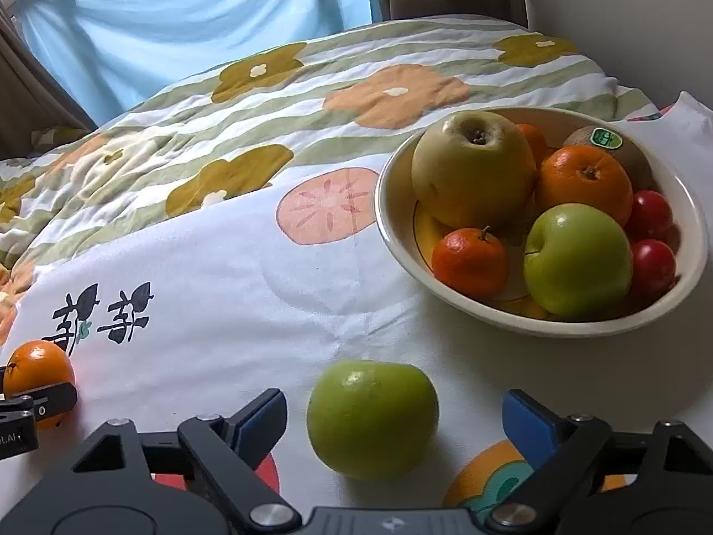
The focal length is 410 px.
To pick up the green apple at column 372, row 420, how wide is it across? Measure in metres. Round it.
about 0.05 metres

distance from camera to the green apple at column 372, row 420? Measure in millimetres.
about 141 millimetres

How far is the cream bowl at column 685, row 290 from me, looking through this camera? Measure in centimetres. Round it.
about 17 centimetres

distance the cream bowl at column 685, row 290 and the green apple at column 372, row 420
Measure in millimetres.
about 160 millimetres

